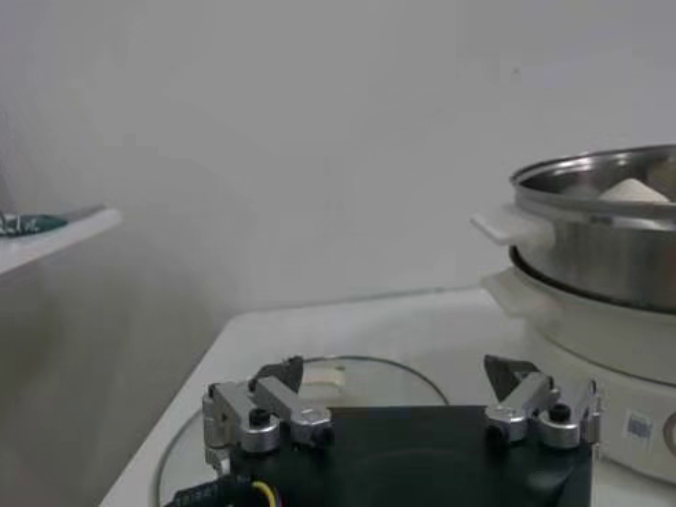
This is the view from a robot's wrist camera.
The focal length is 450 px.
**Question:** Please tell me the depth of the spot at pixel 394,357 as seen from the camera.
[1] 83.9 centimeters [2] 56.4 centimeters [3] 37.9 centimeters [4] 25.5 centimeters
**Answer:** 2

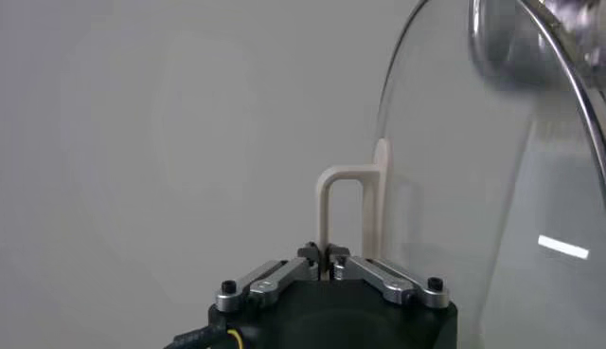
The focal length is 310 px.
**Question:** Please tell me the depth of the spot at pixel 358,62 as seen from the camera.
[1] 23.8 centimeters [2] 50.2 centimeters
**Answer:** 2

